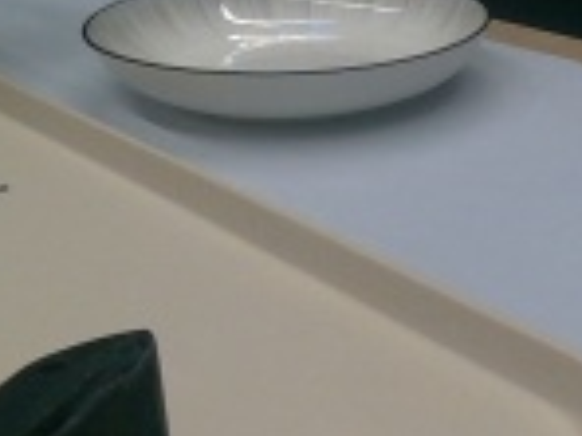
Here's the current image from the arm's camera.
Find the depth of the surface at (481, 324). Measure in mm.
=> 205mm
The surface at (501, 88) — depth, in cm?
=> 40.0cm
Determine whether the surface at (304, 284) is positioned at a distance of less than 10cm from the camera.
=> Nope
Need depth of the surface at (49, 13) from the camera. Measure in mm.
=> 547mm
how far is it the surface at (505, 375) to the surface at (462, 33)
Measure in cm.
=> 24.9cm
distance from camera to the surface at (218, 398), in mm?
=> 211mm
